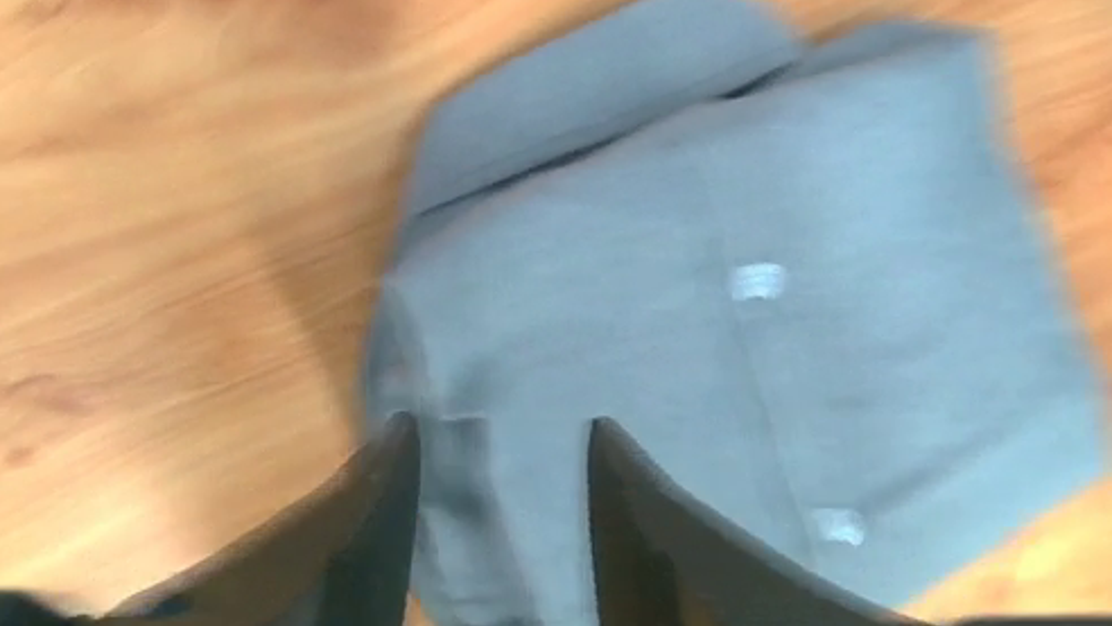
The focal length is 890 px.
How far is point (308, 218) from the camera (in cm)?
29.7
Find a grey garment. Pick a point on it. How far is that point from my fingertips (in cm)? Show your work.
Where the fingertips would meet: at (501, 437), depth: about 14.9 cm
Grey garment: at (731, 240), depth: about 27.6 cm
Forward = object depth - fingertip depth = 27.6 - 14.9 = 12.7 cm
Right of the fingertips: about 7.1 cm
Down from the fingertips: about -4.4 cm
Distance = sqrt(forward^2 + right^2 + down^2) = sqrt(12.7^2 + 7.1^2 + (-4.4)^2) = 15.2 cm
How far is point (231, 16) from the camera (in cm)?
28.6
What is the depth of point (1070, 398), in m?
0.326
